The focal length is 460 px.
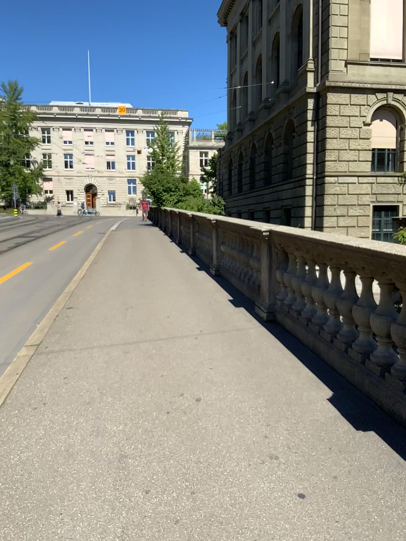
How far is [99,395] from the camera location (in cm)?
336

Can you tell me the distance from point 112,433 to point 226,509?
0.98 meters

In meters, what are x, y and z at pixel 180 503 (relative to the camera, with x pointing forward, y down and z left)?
(2.14, 1.10, 0.11)

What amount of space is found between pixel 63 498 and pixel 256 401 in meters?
1.41

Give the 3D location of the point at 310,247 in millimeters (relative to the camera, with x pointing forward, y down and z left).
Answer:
(3949, -188, -928)

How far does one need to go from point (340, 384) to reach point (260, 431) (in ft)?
3.00

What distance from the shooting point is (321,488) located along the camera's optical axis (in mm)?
2203

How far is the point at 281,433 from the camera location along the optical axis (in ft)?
8.89

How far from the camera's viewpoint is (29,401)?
3.27 m

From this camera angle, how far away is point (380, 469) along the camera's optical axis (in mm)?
2334

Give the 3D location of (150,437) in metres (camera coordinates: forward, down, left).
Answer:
(2.73, 1.01, 0.32)

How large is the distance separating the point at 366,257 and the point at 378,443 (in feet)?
3.80

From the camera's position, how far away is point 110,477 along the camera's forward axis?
235cm

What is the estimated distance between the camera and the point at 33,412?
10.2 ft

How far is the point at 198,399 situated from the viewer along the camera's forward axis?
321cm

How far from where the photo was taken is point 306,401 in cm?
310
